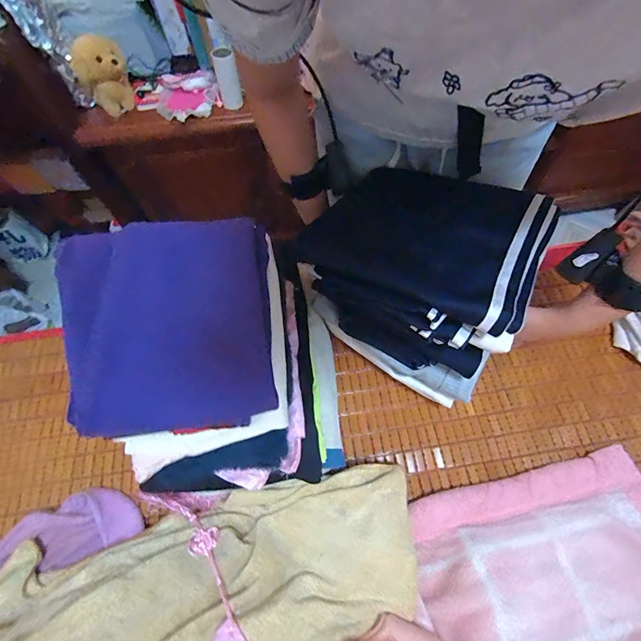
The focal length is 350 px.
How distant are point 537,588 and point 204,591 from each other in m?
0.380

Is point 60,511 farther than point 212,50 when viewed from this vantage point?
No

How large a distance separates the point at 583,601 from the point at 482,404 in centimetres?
24.4

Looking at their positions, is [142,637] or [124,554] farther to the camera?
[124,554]

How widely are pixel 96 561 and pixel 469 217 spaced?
0.612 m

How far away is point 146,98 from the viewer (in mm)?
759

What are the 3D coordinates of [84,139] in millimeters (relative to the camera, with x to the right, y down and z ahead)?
(-498, -382, 733)

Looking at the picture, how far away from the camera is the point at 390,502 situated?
432 millimetres

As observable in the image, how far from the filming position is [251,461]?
1.333 ft

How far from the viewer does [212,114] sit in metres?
0.756

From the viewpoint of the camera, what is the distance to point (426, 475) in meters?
0.495

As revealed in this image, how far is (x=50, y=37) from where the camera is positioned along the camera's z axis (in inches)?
25.51

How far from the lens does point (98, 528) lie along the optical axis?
454mm

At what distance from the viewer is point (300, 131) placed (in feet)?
1.503

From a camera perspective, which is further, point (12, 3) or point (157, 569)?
point (12, 3)

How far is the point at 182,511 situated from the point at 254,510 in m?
0.087

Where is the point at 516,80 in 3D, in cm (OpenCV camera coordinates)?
(13.9, -17.0, 24.6)

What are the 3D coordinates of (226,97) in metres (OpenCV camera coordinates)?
(-0.202, -0.477, 0.742)

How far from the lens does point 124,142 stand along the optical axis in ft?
2.444

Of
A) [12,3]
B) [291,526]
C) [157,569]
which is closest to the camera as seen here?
[157,569]

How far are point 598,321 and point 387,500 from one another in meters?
0.338

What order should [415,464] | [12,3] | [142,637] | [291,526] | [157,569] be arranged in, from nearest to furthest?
1. [142,637]
2. [157,569]
3. [291,526]
4. [415,464]
5. [12,3]

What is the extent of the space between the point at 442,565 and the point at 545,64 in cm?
50.4
